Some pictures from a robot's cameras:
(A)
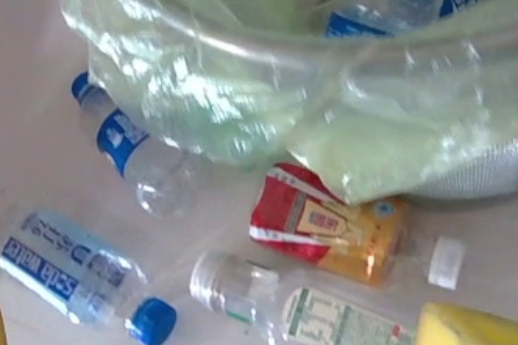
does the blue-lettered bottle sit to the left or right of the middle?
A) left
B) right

A) left

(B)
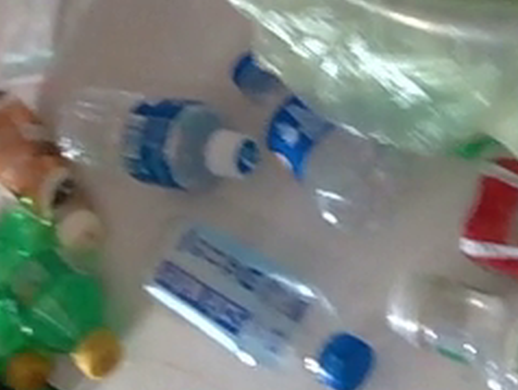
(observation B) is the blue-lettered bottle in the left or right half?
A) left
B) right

A) left

